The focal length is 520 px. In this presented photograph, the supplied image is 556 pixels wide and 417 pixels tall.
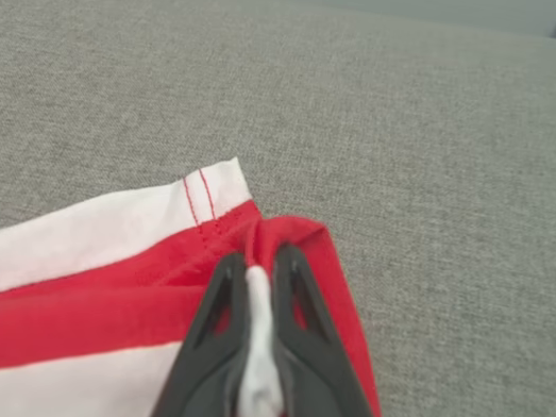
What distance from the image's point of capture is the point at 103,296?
122mm

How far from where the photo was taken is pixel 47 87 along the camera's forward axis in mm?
189

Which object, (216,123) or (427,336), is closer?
(427,336)

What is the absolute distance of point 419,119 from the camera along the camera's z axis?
0.181m

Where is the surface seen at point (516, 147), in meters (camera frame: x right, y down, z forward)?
(0.076, -0.020, 0.173)

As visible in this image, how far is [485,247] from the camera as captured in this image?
14.5 centimetres

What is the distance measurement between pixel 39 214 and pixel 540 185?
0.488 ft

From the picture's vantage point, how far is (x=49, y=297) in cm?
12.2

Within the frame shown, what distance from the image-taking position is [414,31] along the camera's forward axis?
0.222m

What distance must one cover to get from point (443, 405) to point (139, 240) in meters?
0.084

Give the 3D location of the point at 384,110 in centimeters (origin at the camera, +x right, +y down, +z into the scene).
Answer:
(3.6, -3.4, 18.4)

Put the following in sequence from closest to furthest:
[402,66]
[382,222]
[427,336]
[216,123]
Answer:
[427,336] < [382,222] < [216,123] < [402,66]

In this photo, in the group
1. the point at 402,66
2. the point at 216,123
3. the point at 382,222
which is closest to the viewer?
the point at 382,222

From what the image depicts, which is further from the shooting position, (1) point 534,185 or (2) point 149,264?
(1) point 534,185

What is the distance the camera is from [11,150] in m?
0.167

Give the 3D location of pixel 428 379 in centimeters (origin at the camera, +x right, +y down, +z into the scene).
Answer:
(3.4, 3.9, 12.0)

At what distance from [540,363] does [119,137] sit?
137 millimetres

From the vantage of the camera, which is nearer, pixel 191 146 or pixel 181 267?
pixel 181 267

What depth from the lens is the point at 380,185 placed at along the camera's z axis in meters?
0.159

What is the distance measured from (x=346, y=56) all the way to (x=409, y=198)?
0.076 m

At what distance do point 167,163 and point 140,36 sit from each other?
0.079 metres

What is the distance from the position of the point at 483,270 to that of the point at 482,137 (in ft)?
0.180

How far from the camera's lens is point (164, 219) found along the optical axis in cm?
14.1
